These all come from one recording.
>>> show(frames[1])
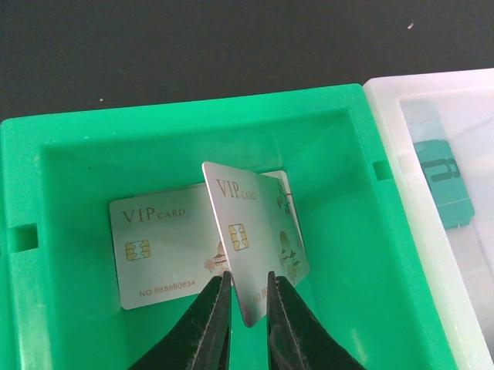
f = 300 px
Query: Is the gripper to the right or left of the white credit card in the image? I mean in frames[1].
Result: Right.
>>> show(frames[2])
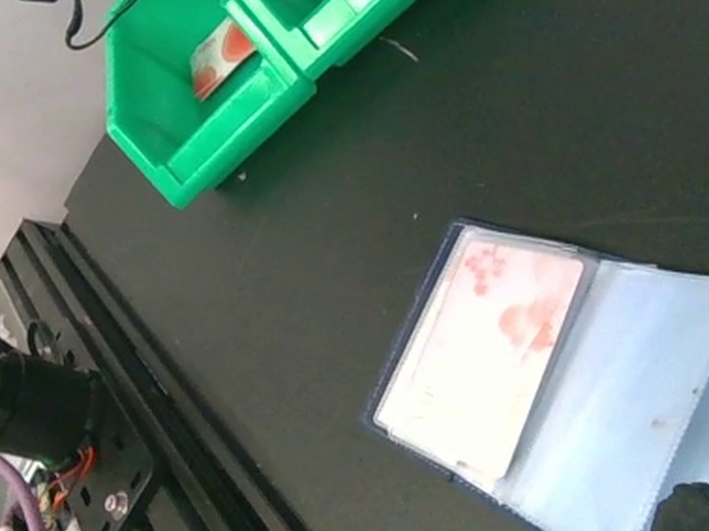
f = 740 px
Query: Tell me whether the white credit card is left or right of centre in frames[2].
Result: Right.
